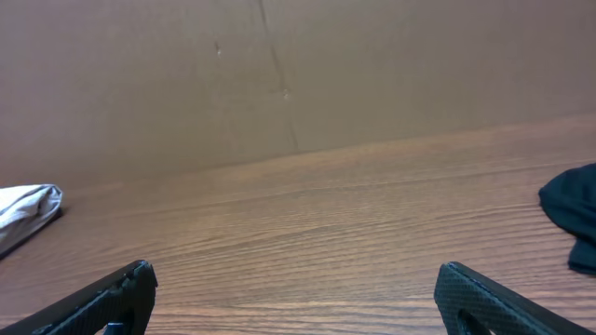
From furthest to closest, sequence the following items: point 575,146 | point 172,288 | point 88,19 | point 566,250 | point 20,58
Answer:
1. point 20,58
2. point 88,19
3. point 575,146
4. point 172,288
5. point 566,250

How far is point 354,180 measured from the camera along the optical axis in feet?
1.648

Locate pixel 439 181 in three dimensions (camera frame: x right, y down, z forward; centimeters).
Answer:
(21.3, 2.3, 44.6)

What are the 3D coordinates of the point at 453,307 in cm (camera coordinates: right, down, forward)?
(4.5, 4.1, 8.6)

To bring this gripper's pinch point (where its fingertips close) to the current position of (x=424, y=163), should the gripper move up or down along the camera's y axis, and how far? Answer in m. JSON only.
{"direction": "up", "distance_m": 0.040}

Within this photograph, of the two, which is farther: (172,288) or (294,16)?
(294,16)

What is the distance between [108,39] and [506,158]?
73.5cm

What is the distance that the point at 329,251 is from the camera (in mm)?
365

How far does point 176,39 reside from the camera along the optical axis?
56.6cm

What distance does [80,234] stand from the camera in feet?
1.782

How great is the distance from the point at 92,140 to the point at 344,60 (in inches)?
23.26

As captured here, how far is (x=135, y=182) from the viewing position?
28.00 inches

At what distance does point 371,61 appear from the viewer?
547 mm

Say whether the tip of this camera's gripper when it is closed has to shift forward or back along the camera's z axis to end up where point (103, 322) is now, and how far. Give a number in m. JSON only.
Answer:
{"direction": "back", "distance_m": 0.023}

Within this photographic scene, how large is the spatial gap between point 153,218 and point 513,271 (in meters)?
0.526

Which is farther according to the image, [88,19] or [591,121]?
[88,19]

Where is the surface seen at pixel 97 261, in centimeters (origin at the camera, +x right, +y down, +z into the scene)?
(-29.9, 14.5, 45.2)

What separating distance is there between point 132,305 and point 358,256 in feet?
0.978

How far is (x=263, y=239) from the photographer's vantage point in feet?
1.363

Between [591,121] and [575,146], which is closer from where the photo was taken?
[575,146]

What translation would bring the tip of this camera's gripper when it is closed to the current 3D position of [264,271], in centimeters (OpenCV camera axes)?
(-3.6, 9.1, 26.5)

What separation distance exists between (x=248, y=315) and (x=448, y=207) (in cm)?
27.8

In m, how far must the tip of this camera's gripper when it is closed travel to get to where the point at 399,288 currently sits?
0.243

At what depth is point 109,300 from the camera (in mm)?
73

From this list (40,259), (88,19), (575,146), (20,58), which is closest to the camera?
(575,146)

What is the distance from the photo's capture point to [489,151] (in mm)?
491

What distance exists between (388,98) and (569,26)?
11.73 inches
